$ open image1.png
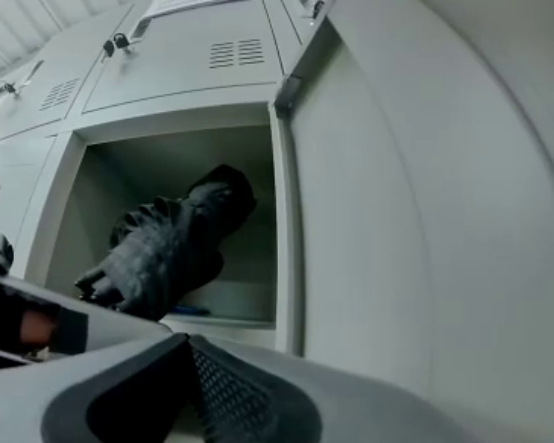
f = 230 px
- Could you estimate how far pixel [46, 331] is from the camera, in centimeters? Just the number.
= 5.4
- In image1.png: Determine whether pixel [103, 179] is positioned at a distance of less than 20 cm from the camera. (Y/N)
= N
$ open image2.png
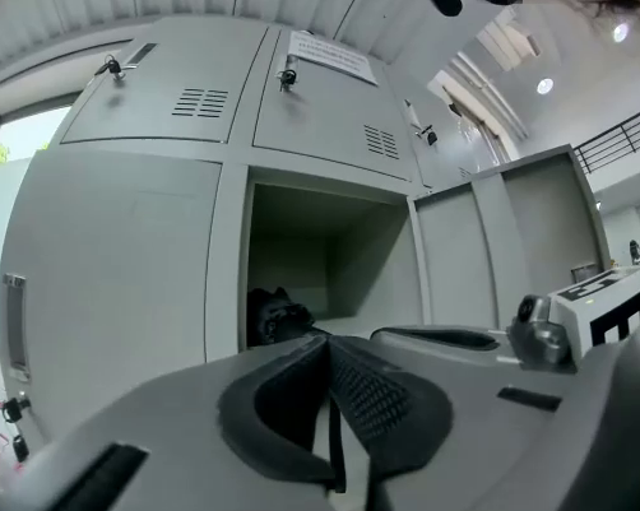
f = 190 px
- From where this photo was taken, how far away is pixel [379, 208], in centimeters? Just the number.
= 38.4
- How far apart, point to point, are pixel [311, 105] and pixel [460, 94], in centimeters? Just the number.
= 502.6
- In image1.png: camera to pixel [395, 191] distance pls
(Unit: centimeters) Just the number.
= 10.6
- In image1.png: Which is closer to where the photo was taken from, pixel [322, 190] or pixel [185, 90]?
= pixel [322, 190]
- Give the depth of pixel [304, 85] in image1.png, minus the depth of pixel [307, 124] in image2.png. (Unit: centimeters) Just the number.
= -5.4
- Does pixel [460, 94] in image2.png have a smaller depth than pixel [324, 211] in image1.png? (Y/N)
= N
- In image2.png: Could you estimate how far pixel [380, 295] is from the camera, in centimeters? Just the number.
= 37.4
